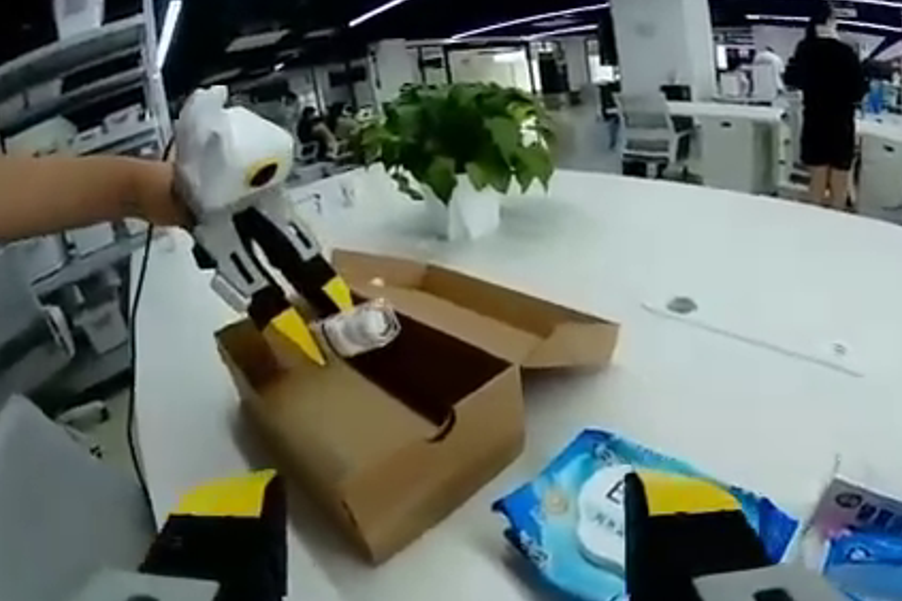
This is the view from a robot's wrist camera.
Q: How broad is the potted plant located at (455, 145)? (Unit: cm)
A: 27.9
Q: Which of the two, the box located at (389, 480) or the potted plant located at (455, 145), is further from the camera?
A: potted plant
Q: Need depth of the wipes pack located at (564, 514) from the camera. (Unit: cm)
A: 24.5
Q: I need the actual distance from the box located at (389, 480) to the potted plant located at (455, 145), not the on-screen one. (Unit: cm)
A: 59.1
